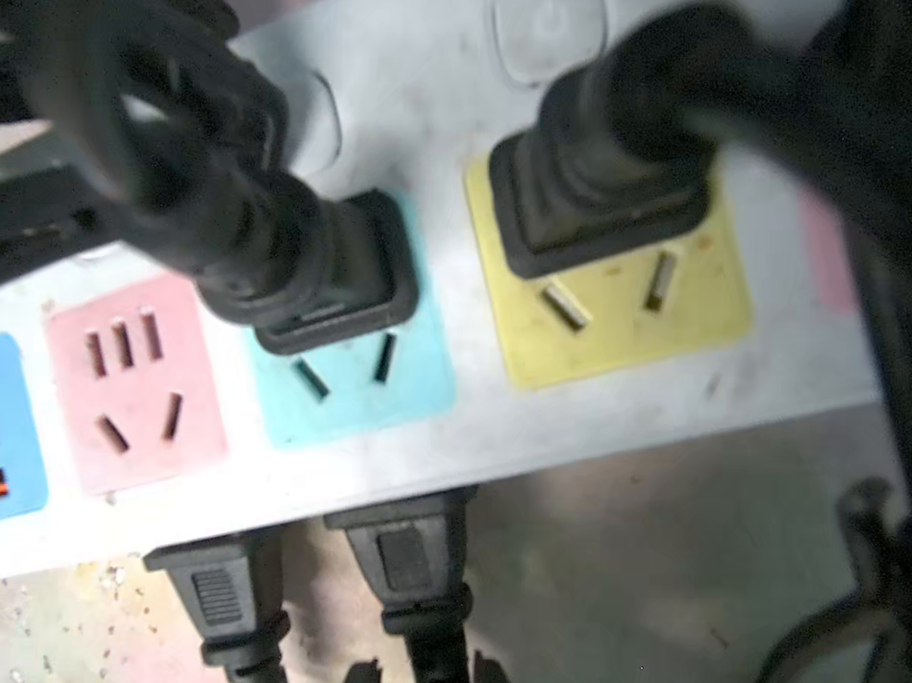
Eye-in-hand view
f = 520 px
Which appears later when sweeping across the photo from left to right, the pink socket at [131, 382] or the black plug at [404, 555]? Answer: the black plug
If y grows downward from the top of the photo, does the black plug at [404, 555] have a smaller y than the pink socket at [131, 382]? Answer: no
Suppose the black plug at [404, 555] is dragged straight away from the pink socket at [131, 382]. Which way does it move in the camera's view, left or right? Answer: right
